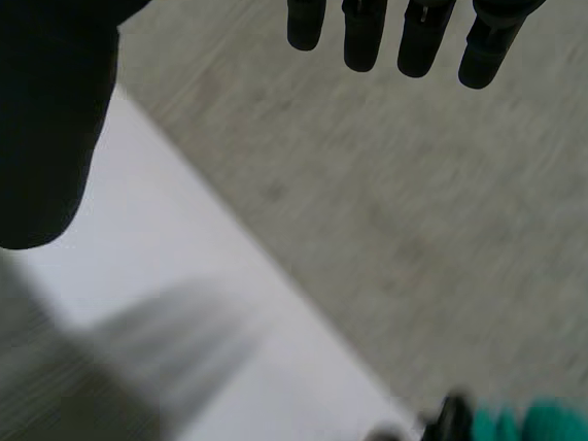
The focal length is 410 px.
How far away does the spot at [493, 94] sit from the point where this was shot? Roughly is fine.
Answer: 49 cm.
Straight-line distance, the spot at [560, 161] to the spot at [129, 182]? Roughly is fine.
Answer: 50 cm.
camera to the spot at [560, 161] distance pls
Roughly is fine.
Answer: 48 cm.
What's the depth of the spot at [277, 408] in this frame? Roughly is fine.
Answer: 36 cm.
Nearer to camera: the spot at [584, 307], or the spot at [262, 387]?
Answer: The spot at [262, 387].
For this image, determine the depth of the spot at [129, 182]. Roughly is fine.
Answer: 44 cm.
